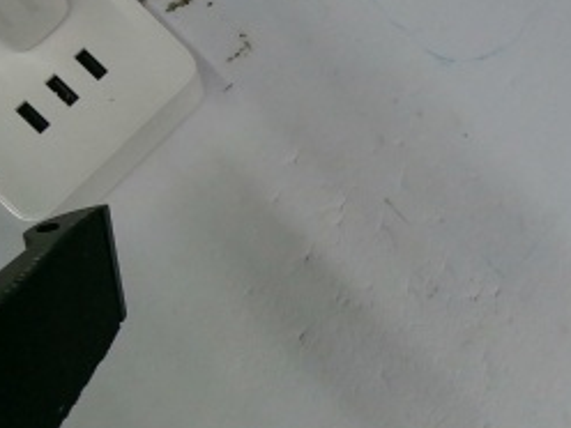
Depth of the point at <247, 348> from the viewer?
approximately 206 millimetres
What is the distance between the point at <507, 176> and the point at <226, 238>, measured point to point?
approximately 128 millimetres
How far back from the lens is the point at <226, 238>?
approximately 210 millimetres
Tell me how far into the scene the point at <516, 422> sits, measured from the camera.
approximately 212 millimetres
